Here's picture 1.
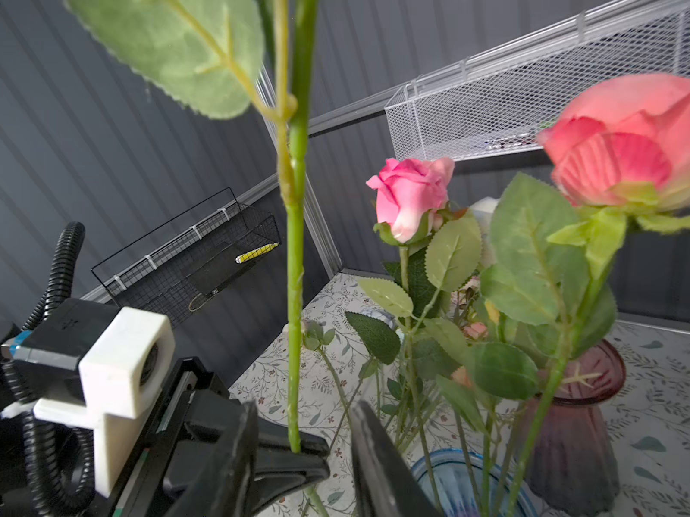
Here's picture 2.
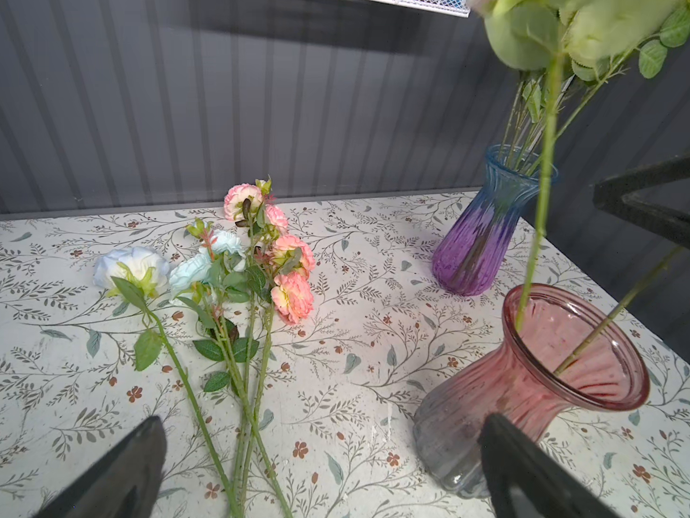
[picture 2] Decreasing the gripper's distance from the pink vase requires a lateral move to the right.
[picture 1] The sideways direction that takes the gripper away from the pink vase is left.
